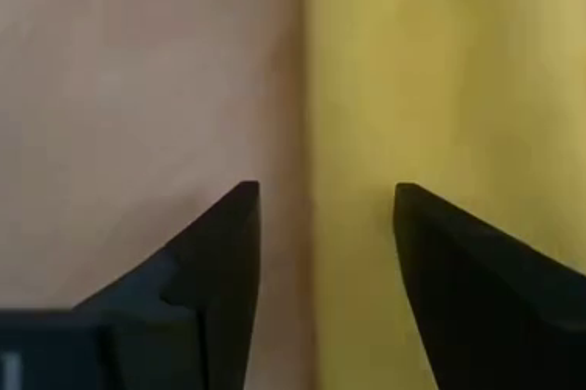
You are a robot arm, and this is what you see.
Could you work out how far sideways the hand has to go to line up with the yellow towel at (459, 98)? Roughly 4.8 cm to the right for the yellow towel at (459, 98).
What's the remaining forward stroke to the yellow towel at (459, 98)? Looks like 5.6 cm.
